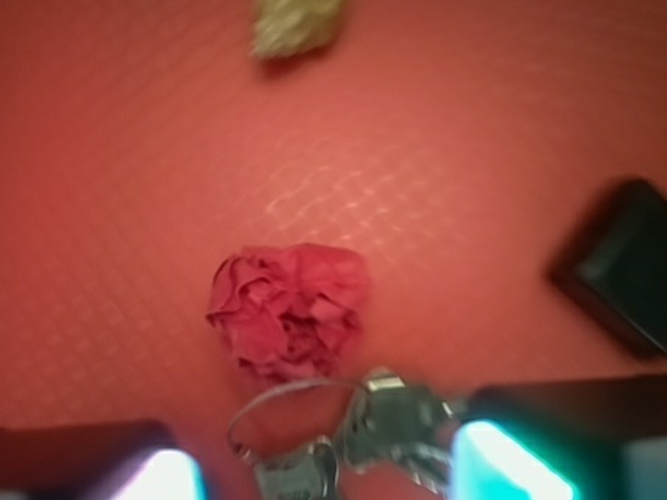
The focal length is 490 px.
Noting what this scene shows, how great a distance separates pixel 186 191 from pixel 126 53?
0.059 meters

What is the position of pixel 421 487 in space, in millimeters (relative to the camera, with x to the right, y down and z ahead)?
(31, 84, 166)

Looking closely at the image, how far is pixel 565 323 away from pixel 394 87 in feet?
0.352

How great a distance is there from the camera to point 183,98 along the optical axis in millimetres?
185

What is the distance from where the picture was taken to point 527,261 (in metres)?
0.177

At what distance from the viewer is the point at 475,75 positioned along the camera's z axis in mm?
184

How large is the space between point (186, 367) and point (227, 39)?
0.410 ft

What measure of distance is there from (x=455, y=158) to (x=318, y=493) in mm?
131

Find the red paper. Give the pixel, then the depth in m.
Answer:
(291, 310), 0.169 m

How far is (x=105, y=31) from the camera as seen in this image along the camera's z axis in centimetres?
18.8

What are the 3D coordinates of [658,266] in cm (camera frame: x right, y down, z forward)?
(10.3, 0.5, 14.9)

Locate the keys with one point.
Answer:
[388, 419]

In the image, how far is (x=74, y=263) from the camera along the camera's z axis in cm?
18.1

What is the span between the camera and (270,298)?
0.557 ft

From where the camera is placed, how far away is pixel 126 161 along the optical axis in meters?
0.184

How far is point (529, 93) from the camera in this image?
18.3cm
